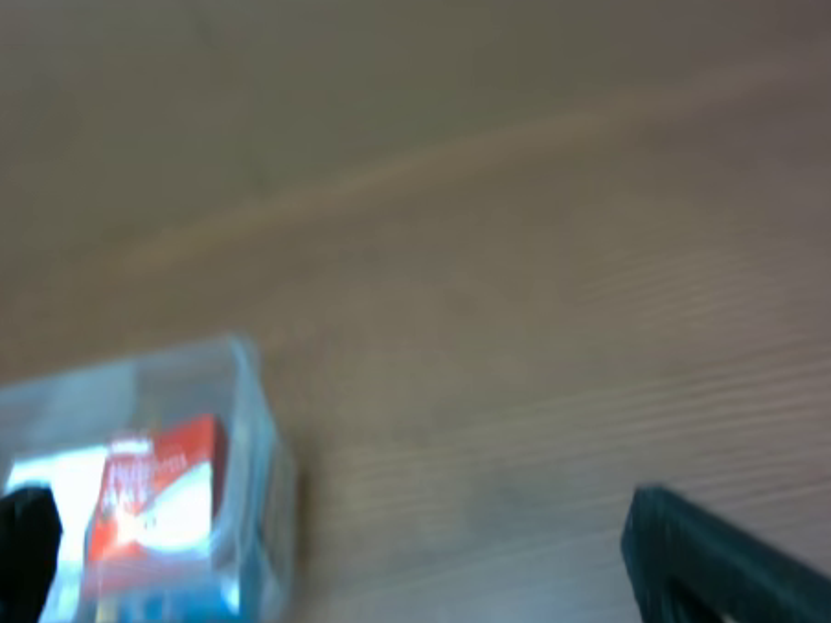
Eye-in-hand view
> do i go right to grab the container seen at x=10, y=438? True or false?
False.
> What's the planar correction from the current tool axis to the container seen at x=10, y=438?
22.0 centimetres left; 17.9 centimetres down.
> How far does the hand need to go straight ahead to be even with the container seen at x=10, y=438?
Approximately 25.2 centimetres.
